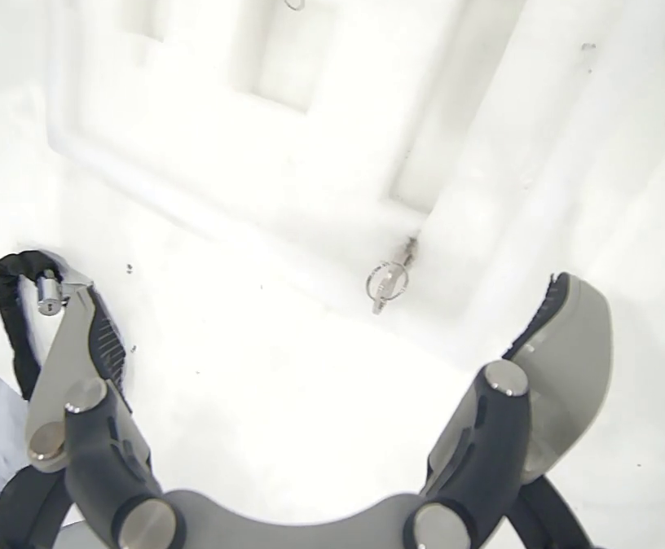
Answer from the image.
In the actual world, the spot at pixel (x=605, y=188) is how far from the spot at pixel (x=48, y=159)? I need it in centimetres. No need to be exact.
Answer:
It's about 41 cm.
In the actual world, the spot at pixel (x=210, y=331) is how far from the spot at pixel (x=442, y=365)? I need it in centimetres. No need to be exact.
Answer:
It's about 18 cm.
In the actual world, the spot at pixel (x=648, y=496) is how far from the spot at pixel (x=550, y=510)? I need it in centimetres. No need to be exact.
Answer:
It's about 18 cm.
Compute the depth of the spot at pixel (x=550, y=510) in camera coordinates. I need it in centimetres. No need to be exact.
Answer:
Somewhere near 9 cm.
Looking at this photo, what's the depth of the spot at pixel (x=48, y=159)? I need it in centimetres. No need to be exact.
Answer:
The depth is 33 cm.
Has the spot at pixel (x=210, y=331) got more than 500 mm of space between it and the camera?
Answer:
no
